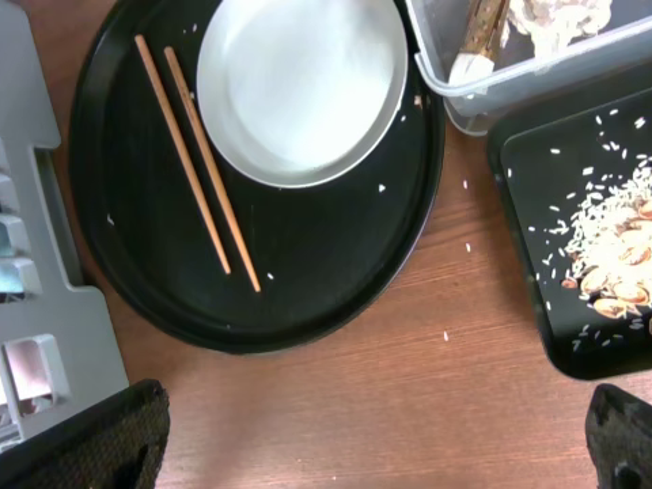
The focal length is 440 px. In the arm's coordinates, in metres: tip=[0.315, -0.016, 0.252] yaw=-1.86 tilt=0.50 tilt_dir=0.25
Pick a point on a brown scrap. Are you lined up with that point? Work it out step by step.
Brown scrap: pixel (477, 33)
Where the gripper would land: (466, 286)
Error right in the image ~ 0.009 m
Error up in the image ~ 0.183 m
Image right, in the arm's axes = (cos(yaw), sin(yaw)) = (cos(-1.86), sin(-1.86)) = (-0.285, -0.958)
Image up, in the arm's axes = (-sin(yaw), cos(yaw)) = (0.958, -0.285)
Move = error right * image right + error up * image up = 0.009 * (-0.285, -0.958) + 0.183 * (0.958, -0.285) = (0.173, -0.061) m
Target = tip + move = (0.315, -0.016) + (0.173, -0.061) = (0.488, -0.077) m
Length of the move = sqrt(0.173**2 + (-0.061)**2) = 0.183 m
Lined up (within 0.02 m)? 0.183 >= 0.02, so no
